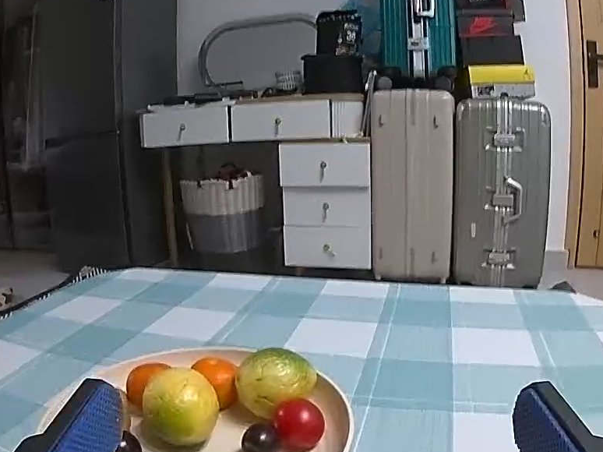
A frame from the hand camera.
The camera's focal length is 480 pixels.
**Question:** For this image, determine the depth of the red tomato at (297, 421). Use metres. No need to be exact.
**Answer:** 0.27 metres.

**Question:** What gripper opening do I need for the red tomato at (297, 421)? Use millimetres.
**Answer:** 29 millimetres.

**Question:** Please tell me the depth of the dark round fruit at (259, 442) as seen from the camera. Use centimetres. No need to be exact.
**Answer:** 26 centimetres.

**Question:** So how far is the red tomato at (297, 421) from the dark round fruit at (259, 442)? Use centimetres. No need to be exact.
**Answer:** 3 centimetres.

